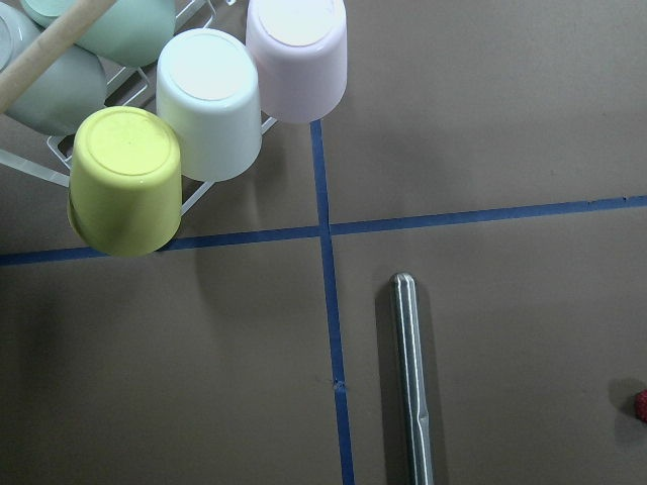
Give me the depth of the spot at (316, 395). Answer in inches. ~15.8 inches
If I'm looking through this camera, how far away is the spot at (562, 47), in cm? ~42.4 centimeters
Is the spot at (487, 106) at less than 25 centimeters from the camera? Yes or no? No
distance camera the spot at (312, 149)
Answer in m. ~0.420 meters
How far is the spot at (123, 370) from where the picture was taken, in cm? ~40.5 centimeters
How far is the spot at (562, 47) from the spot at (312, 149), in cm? ~24.4 centimeters
